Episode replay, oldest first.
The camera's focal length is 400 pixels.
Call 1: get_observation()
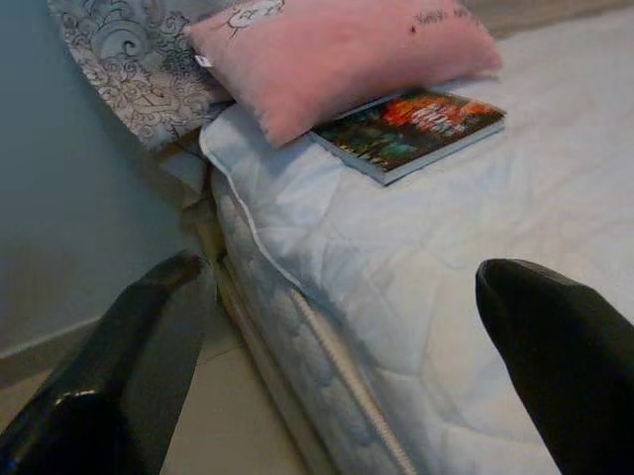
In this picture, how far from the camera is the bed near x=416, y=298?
35.5 centimetres
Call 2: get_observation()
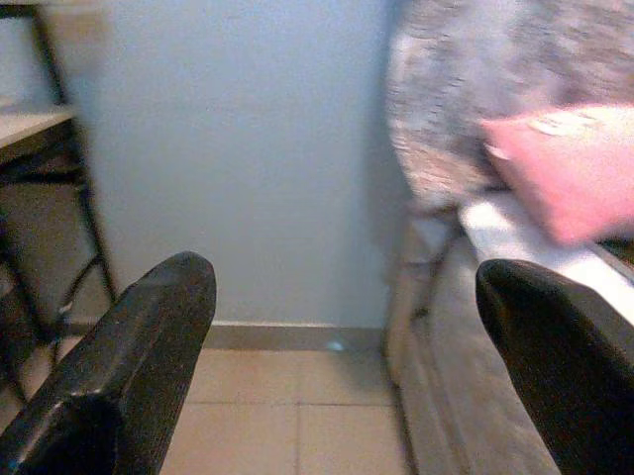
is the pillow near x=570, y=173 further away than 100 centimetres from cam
no
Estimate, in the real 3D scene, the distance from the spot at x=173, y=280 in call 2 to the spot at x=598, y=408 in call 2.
7.8 centimetres
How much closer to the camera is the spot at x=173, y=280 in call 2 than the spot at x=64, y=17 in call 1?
48.7 centimetres
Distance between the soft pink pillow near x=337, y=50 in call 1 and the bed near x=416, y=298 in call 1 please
34.8 centimetres
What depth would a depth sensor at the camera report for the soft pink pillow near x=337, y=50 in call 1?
52.5 centimetres
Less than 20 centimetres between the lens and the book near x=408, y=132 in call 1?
no
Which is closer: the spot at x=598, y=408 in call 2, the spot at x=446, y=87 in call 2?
the spot at x=598, y=408 in call 2
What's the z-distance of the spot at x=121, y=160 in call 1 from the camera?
84.1 centimetres
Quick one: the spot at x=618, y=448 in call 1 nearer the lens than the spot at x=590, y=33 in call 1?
yes
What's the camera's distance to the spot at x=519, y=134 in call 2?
62.0 centimetres
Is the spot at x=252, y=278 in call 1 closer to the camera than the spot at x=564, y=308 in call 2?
no
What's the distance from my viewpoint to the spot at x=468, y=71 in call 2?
66.9 centimetres
